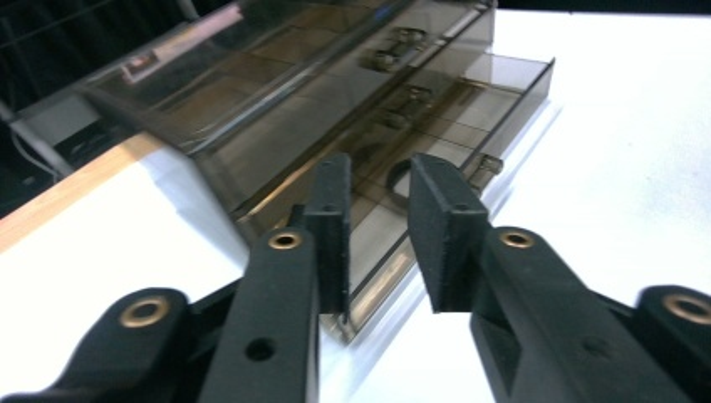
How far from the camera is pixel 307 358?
0.161ft

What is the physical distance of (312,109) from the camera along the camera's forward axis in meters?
0.17

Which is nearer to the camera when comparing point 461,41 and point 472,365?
point 472,365

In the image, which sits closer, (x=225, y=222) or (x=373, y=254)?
(x=225, y=222)

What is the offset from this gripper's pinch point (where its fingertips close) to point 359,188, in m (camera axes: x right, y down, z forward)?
(-0.002, -0.003, 0.120)

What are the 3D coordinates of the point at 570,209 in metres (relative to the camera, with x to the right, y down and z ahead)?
(0.120, 0.004, 0.202)

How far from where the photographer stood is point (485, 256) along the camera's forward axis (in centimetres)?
7.3

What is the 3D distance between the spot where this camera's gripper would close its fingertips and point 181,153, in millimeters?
74

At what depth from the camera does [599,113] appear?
0.25 metres

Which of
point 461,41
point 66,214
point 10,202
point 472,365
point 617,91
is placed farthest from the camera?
point 10,202

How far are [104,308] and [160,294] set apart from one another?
8.02 inches

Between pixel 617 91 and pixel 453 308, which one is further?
pixel 617 91

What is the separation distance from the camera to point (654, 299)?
0.199 ft

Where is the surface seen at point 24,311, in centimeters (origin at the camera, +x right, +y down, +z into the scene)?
(-21.4, 7.1, 23.4)

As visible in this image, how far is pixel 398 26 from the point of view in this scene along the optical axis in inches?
7.39

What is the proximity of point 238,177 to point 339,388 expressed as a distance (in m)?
0.10

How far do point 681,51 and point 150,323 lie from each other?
1.264 ft

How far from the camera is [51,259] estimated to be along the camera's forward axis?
26.3 cm

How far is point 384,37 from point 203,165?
0.363ft

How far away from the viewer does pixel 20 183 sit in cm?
135.0

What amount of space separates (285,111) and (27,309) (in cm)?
22.6

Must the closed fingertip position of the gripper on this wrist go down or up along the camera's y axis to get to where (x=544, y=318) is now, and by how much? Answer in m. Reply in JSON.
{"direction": "down", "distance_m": 0.022}

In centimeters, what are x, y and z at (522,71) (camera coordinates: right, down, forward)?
(12.2, -9.5, 26.4)

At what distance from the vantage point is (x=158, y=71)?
20.2cm

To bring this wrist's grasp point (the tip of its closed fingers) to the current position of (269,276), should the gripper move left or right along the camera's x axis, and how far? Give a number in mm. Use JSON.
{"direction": "left", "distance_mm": 20}

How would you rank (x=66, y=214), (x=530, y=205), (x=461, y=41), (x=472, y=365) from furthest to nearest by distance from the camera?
(x=66, y=214)
(x=461, y=41)
(x=530, y=205)
(x=472, y=365)

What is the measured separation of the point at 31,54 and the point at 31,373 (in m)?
1.77
